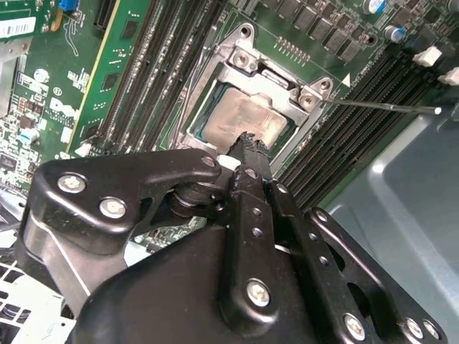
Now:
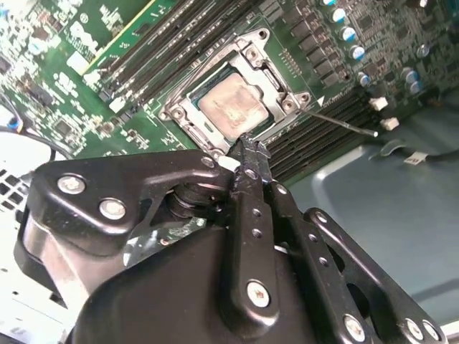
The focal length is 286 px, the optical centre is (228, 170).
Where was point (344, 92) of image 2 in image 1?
[374, 59]
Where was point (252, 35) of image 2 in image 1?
[233, 37]
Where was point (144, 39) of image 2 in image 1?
[120, 89]
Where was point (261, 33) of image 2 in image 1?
[243, 30]
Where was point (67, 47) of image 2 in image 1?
[54, 125]
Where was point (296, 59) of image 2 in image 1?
[298, 44]
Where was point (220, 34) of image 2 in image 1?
[197, 51]
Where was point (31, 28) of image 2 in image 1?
[17, 119]
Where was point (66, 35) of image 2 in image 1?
[49, 114]
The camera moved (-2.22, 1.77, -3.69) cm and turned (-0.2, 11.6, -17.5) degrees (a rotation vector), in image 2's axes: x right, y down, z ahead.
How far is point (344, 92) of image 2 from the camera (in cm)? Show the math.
Match in image 1: (374, 59)
Lens distortion: small
With the camera's turn undone = (374, 59) rotated by (0.2, -11.6, 17.5) degrees = (332, 104)
Disparity in x = 332 − 344 = -12 px
Pixels from centre = 332 − 228 = 104 px
Depth = (focal length × move right − pixels from centre × move ahead) ÷ disparity = (286 × (-2.22) − 104 × (-3.69)) ÷ (-12) = (-634.92 − (-383.76)) ÷ (-12) = -251.16 ÷ (-12) = 20.9 cm
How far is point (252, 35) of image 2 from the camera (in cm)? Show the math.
Match in image 1: (233, 37)
Lens distortion: small
With the camera's turn undone = (233, 37) rotated by (0.2, -11.6, 17.5) degrees = (216, 34)
Disparity in x = 216 − 252 = -36 px
Pixels from centre = 216 − 228 = -12 px
Depth = (focal length × move right − pixels from centre × move ahead) ÷ disparity = (286 × (-2.22) − (-12) × (-3.69)) ÷ (-36) = (-634.92 − 44.28) ÷ (-36) = -679.2 ÷ (-36) = 18.9 cm
